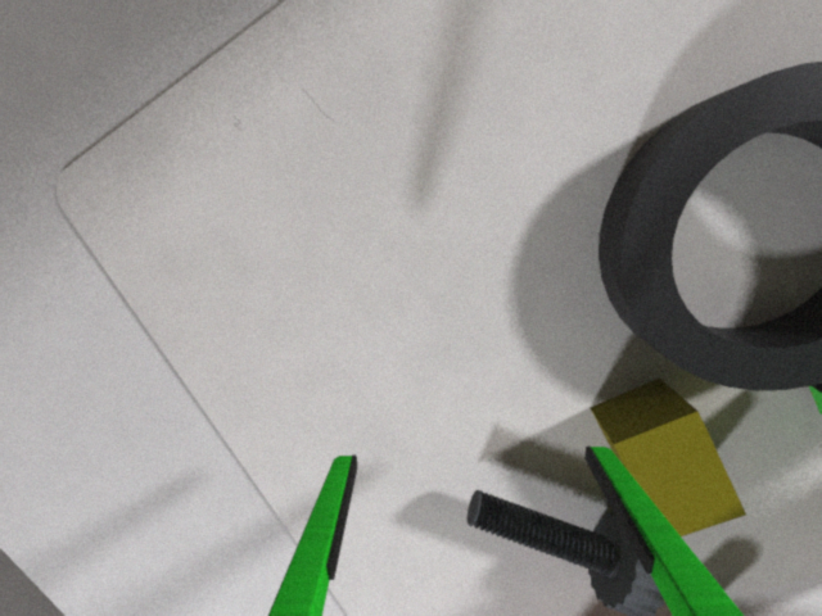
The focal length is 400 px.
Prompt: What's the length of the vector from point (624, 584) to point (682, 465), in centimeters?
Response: 5.7 centimeters.

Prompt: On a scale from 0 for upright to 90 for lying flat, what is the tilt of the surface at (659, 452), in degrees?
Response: 90 degrees.

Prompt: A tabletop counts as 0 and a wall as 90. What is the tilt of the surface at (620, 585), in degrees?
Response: 90 degrees.

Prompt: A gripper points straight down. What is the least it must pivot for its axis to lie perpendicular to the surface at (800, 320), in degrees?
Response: 90 degrees.

